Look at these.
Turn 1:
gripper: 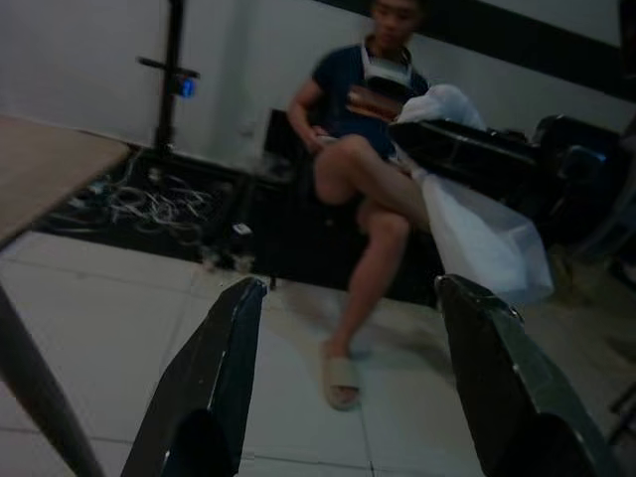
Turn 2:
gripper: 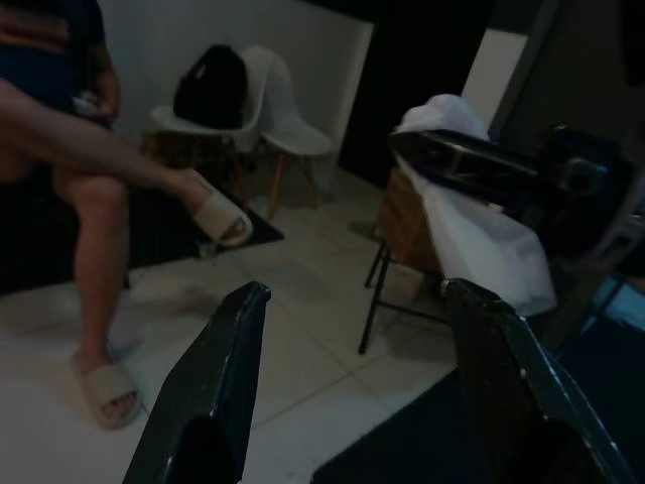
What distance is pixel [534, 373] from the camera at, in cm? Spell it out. seven centimetres
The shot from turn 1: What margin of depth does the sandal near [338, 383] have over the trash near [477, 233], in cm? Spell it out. eighty-nine centimetres
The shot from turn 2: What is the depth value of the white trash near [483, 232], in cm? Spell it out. nineteen centimetres
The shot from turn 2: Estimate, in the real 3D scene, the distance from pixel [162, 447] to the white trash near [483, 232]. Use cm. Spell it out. seventeen centimetres
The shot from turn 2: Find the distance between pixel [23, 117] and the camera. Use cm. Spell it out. eighty-one centimetres
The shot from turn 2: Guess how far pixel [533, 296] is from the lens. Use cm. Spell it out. eighteen centimetres
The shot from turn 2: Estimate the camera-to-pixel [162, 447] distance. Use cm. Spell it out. six centimetres
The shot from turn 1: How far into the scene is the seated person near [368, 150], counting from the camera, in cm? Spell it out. one hundred five centimetres
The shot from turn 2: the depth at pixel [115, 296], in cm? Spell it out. ninety-seven centimetres
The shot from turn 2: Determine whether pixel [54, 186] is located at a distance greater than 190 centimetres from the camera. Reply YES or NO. NO
